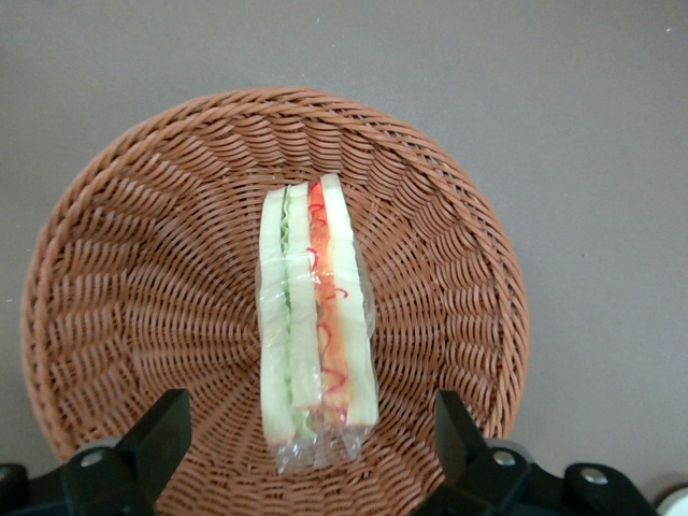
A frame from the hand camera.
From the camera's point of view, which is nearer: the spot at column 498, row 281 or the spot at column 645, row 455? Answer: The spot at column 498, row 281.
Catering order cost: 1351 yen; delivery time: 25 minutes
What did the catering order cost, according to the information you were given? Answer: 1351 yen
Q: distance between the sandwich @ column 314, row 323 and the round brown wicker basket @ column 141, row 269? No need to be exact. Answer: The distance is about 155 millimeters.
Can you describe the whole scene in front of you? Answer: A round woven basket sits on a plain grey surface, with a sandwich in clear wrapping lying inside it. The sandwich has pale bread with green and orange-red layers of filling. My two black gripper fingers reach in from the bottom of the view.
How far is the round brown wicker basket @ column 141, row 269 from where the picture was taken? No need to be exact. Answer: 277 millimeters from the camera.
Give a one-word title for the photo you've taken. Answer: Lunch
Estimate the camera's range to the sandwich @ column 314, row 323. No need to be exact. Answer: Roughly 185 millimeters.
